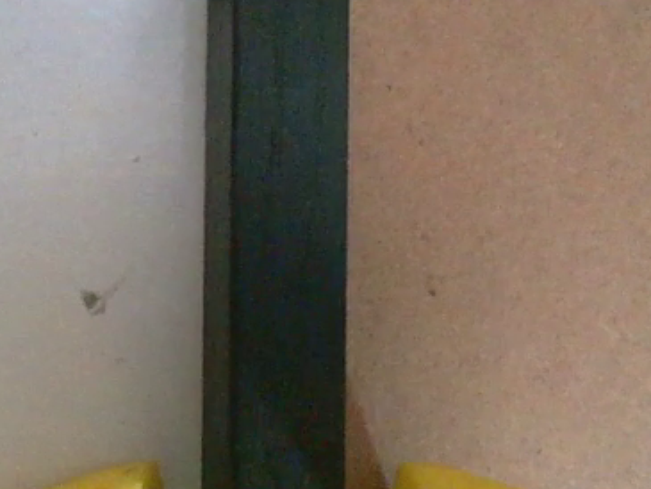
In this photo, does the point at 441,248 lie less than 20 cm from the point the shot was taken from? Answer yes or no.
Yes.

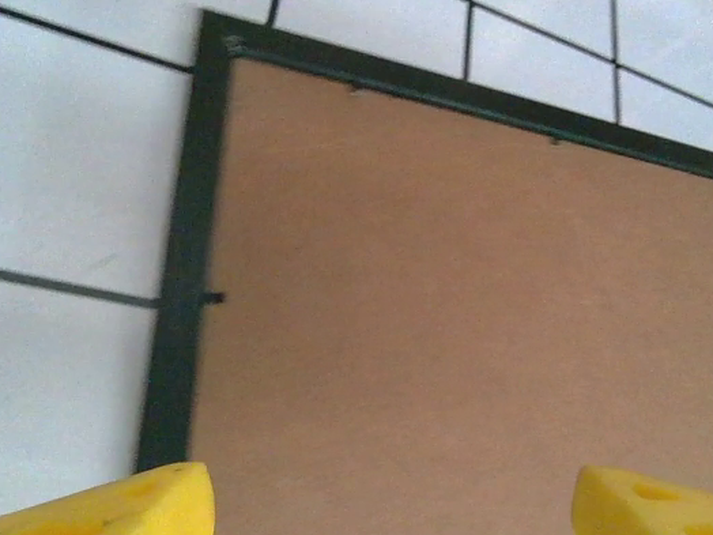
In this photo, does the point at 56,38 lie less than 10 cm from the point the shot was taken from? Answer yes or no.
No.

